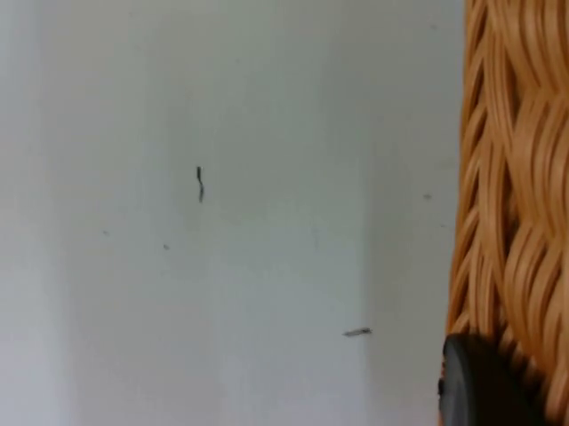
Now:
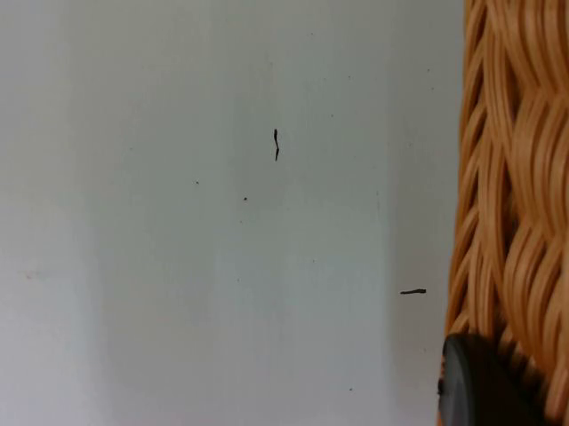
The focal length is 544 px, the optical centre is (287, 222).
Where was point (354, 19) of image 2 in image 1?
[279, 37]
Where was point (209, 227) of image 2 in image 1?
[120, 275]
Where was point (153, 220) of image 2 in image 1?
[51, 271]
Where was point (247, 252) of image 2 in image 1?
[167, 300]
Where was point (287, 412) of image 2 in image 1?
out of view
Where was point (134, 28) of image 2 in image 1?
[20, 49]
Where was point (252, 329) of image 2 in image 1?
[175, 387]
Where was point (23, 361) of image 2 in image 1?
out of view
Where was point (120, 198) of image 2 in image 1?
[9, 248]
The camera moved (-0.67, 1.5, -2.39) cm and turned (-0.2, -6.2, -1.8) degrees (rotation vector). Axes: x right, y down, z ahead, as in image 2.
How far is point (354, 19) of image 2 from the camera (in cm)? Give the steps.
In image 1: (279, 37)
Lens distortion: small
With the camera's turn undone = (279, 37) rotated by (0.2, 6.2, 1.8) degrees = (344, 35)
Parallax in y = 35 - 19 = 16 px
Pixels from centre = 35 - 222 = -187 px
Depth = (focal length * move down - pixels from centre * move ahead) / parallax = (544 * 1.5 - (-187) * (-2.39)) / 16 = (816 - 446.93) / 16 = 369.07 / 16 = 23.1 cm
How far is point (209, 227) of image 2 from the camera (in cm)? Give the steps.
In image 1: (120, 275)
Lens distortion: small
With the camera's turn undone = (120, 275) rotated by (0.2, 6.2, 1.8) degrees = (181, 267)
Parallax in y = 267 - 227 = 40 px
Pixels from centre = 267 - 222 = 45 px
Depth = (focal length * move down - pixels from centre * move ahead) / parallax = (544 * 1.5 - 45 * (-2.39)) / 40 = (816 - (-107.55)) / 40 = 923.55 / 40 = 23.1 cm
